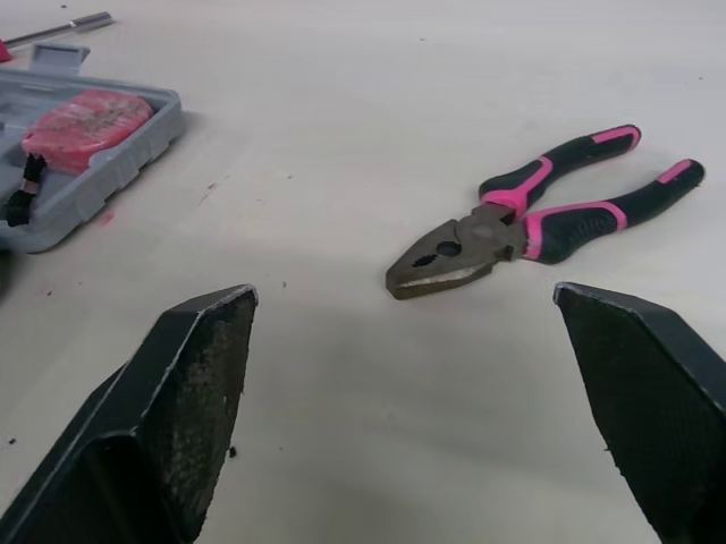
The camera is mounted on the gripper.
Check whether the distance from the camera to the spot at pixel [52, 141] exceeds 10 cm. -> Yes
From this vantage point, how far off is the pliers at pixel [533, 217]? -> Estimated at 18.3 cm.
how far apart the spot at pixel [403, 425] and the pliers at pixel [533, 217] -> Around 10.2 cm.
If I'm looking through this camera, how far away is the spot at pixel [496, 255]? -> 17.6 cm, roughly.
